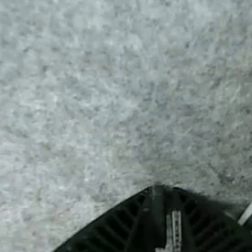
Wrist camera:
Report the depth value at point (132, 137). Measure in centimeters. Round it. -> 11 cm.
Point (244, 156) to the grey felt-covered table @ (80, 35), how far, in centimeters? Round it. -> 5 cm.
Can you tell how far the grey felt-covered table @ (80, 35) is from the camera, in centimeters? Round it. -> 10 cm.
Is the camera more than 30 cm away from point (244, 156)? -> Nope.
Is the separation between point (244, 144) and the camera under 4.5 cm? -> Nope.
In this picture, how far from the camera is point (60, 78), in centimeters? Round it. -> 11 cm.
